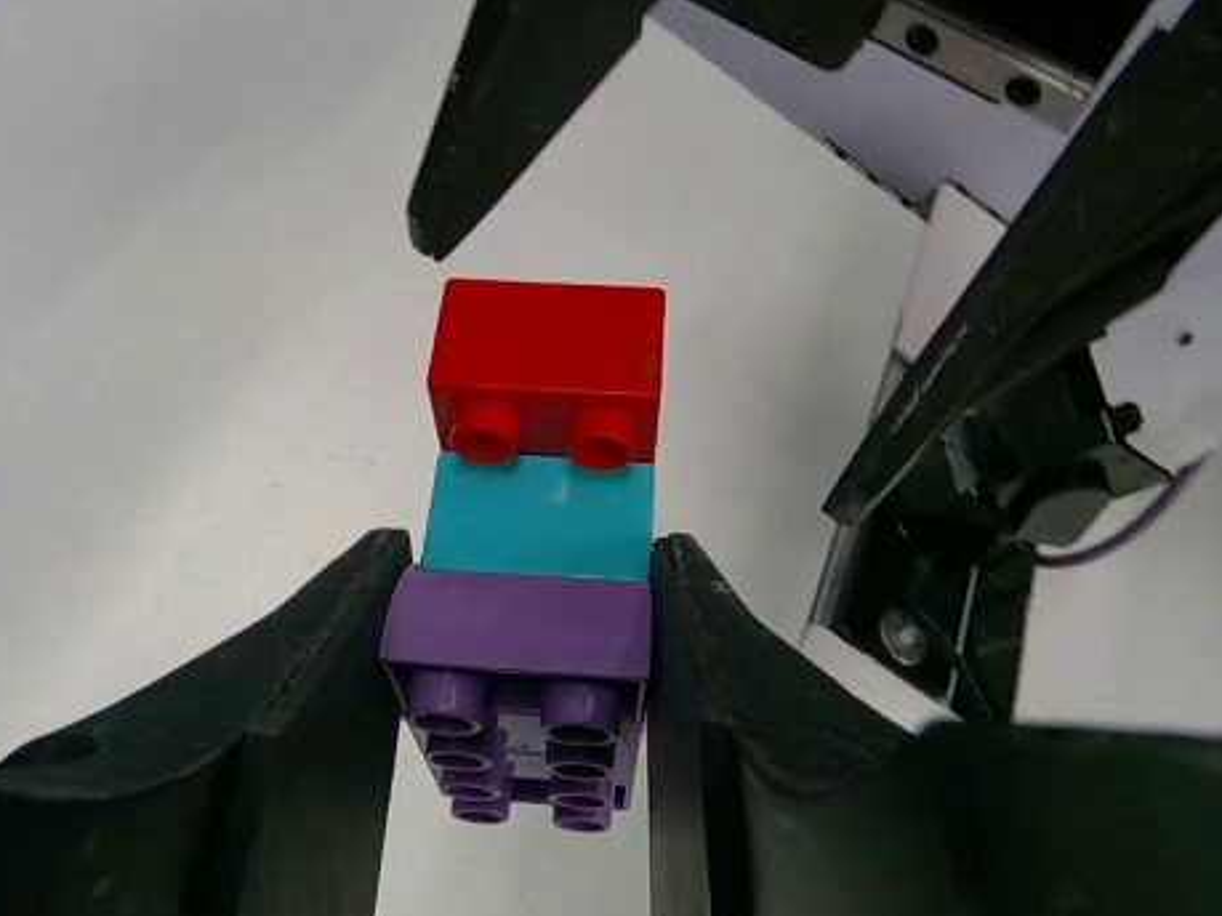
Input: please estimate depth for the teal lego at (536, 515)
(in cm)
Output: 14.0 cm.
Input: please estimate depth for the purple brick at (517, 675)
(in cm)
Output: 11.9 cm.
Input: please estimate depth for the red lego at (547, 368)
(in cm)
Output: 13.8 cm.
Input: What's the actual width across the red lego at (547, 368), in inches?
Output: 1.2 in.
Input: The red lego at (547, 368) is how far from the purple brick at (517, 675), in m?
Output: 0.041 m.
